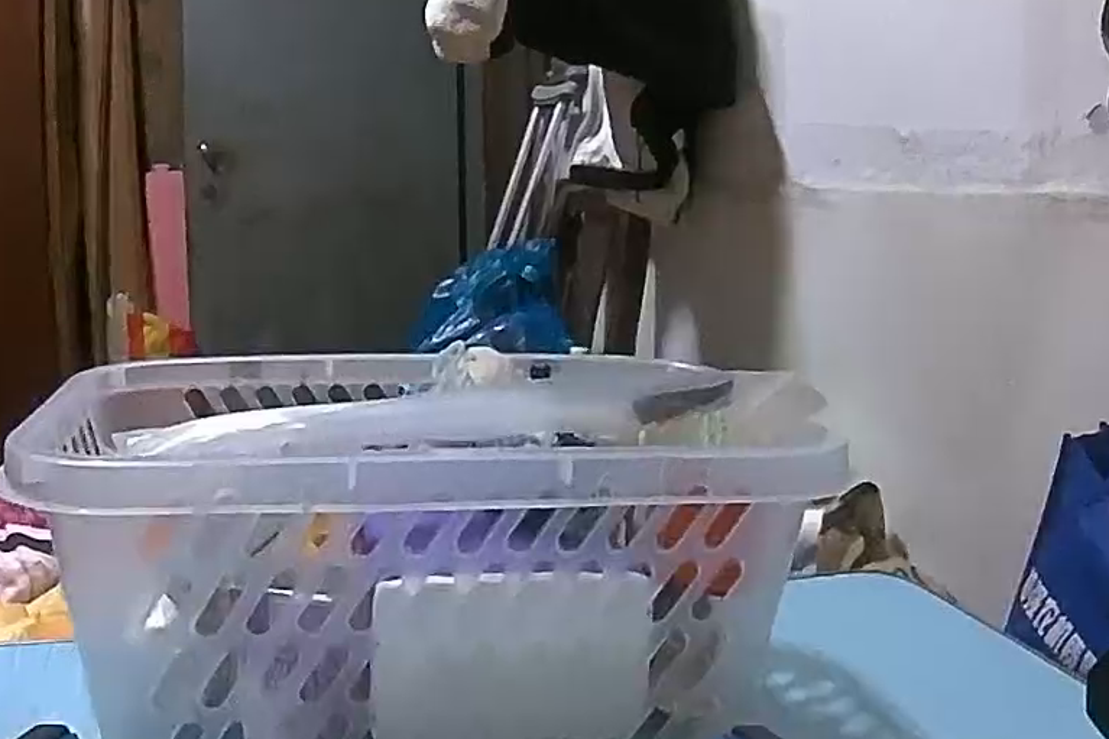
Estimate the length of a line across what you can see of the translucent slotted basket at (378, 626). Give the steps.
Actual size ≈ 24.5 cm
Opposite edges: (64, 584), (788, 564)
Size in pixels = √((788 - 64)² + (584 - 564)²) = 724 px
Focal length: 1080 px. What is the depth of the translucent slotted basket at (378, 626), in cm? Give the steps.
Depth = focal length × actual size / size in pixels = 1080 × 24.5 / 724 = 36.5 cm
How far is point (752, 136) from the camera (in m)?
1.431
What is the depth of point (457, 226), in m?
2.901
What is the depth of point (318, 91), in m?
2.695
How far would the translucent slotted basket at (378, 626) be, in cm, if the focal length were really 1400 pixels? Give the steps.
Depth = focal length × actual size / size in pixels = 1400 × 24.5 / 724 = 47.4 cm
